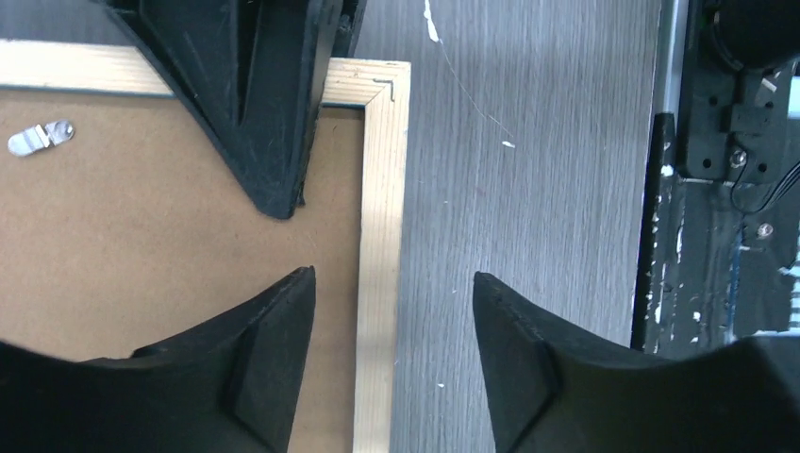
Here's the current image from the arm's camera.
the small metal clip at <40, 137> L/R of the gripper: left
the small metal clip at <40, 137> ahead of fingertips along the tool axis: 3 cm
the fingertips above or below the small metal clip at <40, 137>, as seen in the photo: below
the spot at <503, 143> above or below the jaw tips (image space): above
